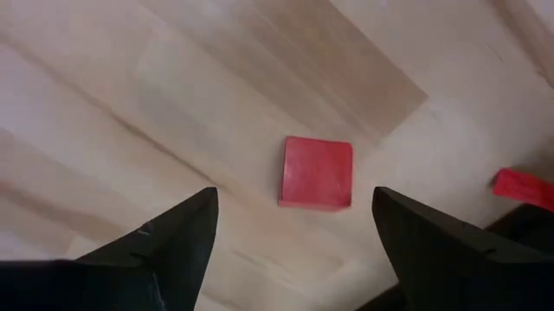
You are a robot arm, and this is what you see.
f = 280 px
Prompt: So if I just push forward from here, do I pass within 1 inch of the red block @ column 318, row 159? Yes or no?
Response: Yes

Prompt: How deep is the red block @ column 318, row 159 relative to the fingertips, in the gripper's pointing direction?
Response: 0.7 inches

